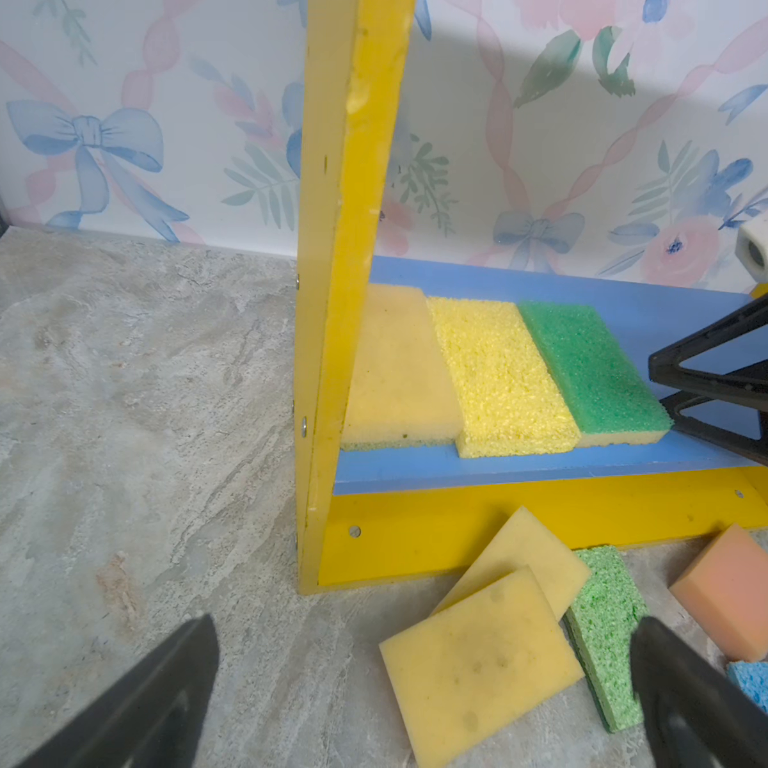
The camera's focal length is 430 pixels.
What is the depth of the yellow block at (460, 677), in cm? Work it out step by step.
Actual size: about 11.4 cm
Edges: (400, 710), (559, 626)
Size in pixels = sqrt((559 - 400)^2 + (710 - 626)^2) = 180 px
Depth = focal length * actual size / size in pixels = 430 * 11.4 / 180 = 27.2 cm
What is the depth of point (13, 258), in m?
0.454
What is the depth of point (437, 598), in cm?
33.5
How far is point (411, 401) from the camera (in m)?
0.234
